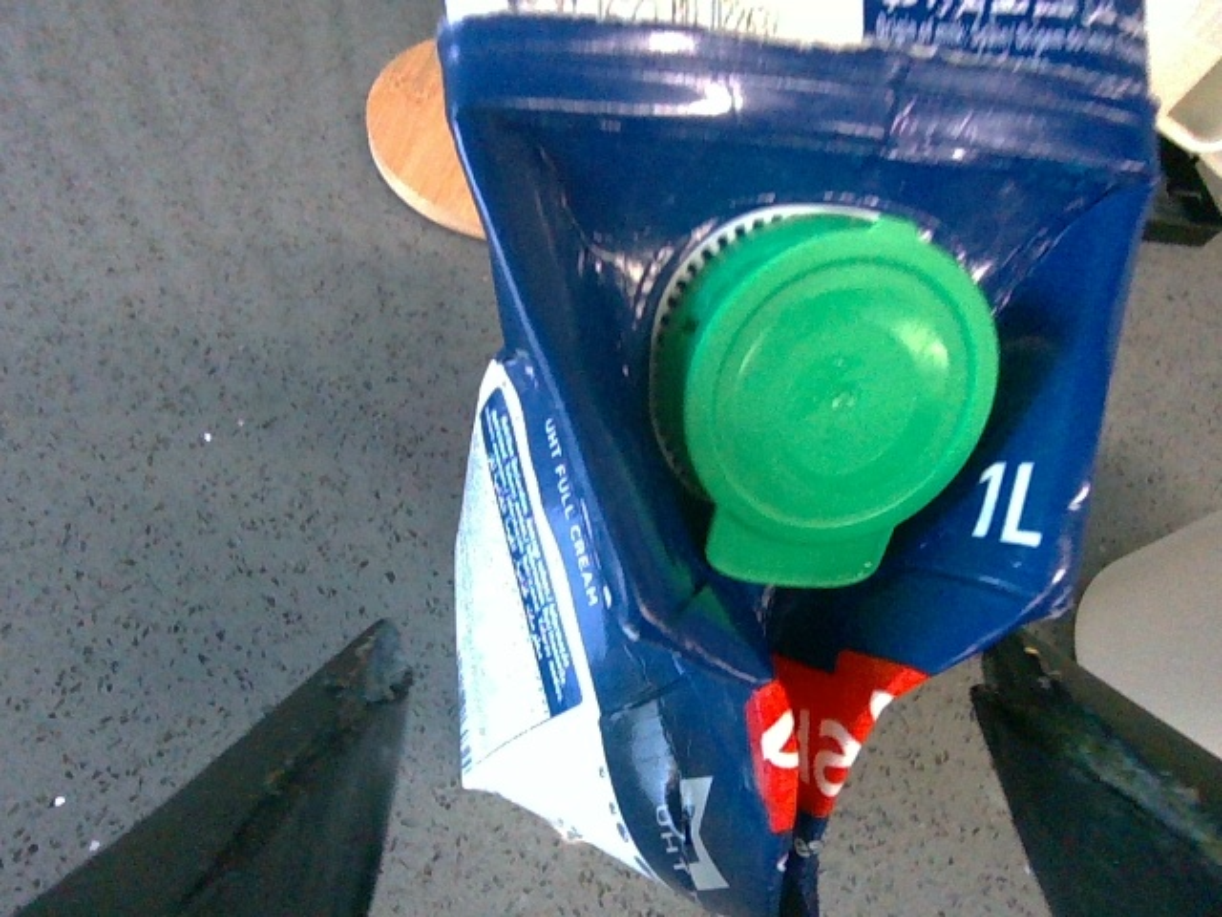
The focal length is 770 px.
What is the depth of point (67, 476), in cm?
24.4
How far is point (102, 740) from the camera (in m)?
0.210
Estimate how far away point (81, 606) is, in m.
0.226
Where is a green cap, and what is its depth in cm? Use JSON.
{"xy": [825, 354], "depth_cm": 6.7}
